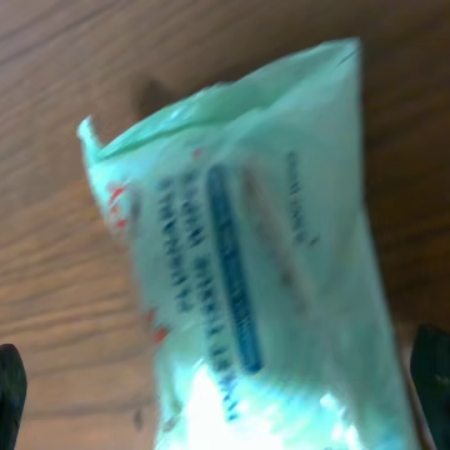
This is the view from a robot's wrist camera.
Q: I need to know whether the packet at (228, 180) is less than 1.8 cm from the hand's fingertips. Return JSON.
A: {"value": false}
